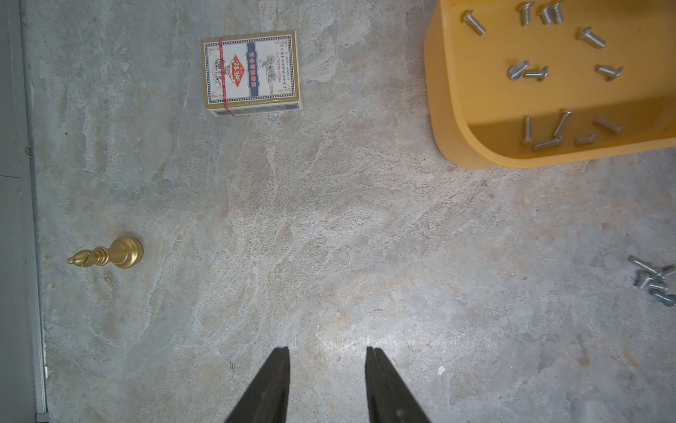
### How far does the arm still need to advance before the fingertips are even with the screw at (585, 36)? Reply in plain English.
About 8 inches along the axis.

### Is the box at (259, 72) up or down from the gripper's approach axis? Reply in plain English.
Shift up.

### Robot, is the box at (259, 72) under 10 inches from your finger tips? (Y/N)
Y.

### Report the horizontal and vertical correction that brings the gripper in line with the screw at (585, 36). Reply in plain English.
That's 9 inches right and 5 inches up.

